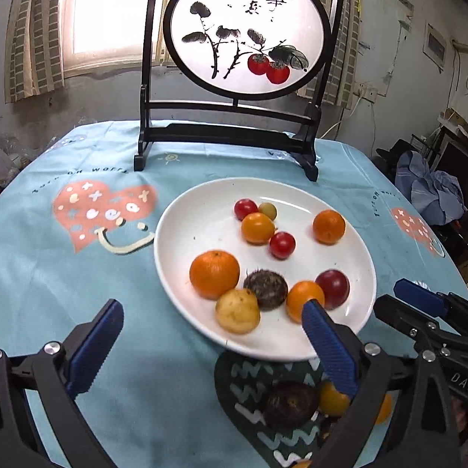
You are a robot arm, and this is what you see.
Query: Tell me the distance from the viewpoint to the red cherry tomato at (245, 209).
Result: ~29 cm.
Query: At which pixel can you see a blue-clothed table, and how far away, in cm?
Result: (36, 298), 18 cm
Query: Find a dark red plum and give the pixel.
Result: (332, 284)
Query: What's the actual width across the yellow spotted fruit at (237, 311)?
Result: ~4 cm.
